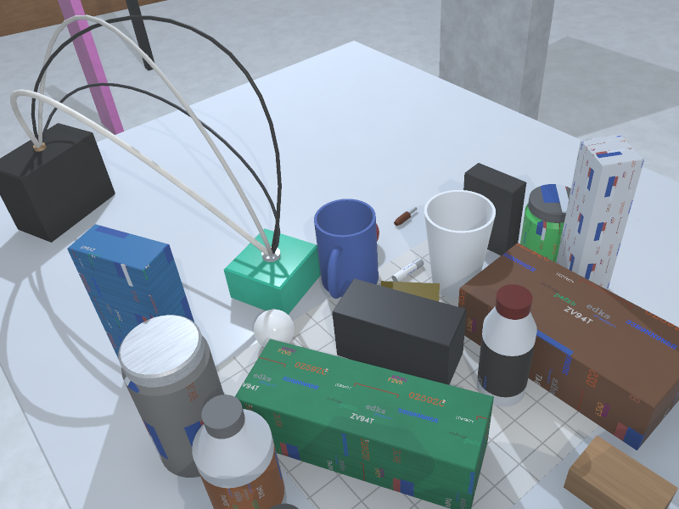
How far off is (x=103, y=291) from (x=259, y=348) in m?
0.181

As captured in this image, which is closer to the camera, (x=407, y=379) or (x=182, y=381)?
(x=182, y=381)

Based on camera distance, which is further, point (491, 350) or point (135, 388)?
point (491, 350)

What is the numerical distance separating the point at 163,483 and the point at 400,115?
0.689 meters

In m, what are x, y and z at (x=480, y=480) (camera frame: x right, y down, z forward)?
(0.123, 0.197, 0.558)

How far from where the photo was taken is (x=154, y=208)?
90.2 cm

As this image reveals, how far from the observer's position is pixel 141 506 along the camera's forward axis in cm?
56.4

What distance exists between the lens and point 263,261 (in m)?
0.725

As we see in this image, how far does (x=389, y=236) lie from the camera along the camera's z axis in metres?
0.818

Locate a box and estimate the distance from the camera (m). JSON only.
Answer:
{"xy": [586, 343], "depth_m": 0.581}

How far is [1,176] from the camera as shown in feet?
2.660

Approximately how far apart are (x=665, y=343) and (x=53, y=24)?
3408mm

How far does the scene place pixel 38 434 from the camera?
0.629m

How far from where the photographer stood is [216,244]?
32.71 inches

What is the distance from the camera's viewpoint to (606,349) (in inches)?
22.63

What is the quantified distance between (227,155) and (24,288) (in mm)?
353

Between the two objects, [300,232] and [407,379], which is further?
[300,232]

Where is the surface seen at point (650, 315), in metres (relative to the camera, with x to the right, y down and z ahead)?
(0.292, 0.057, 0.601)
